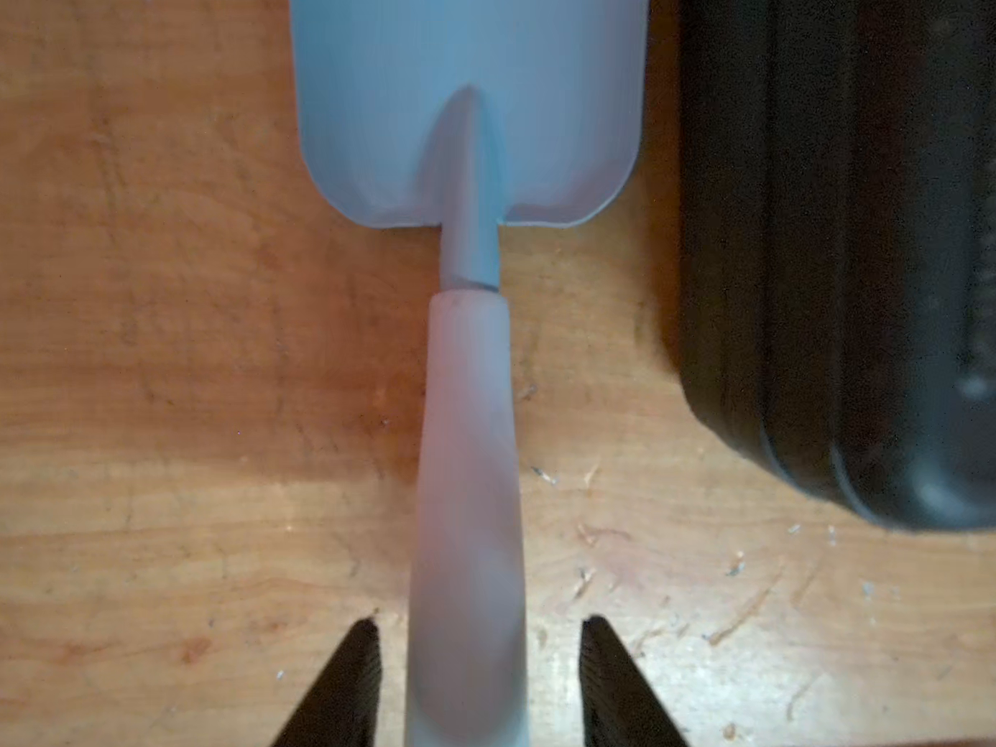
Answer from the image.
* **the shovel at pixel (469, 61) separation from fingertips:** 114 mm
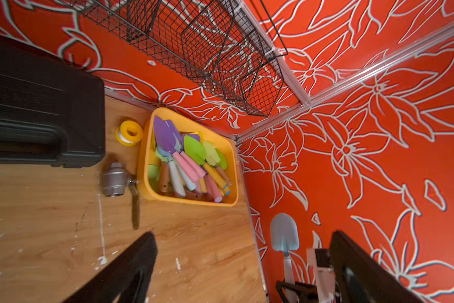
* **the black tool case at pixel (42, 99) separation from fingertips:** 427 mm
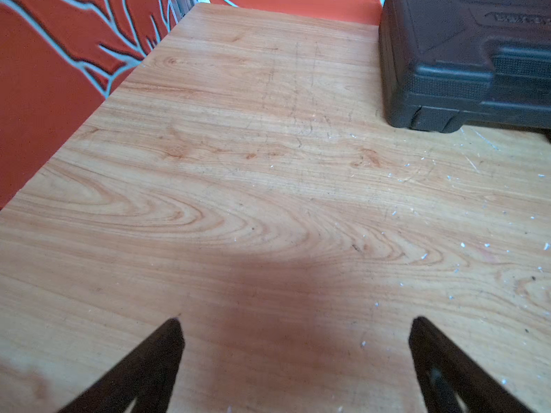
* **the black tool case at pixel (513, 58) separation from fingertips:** 278 mm
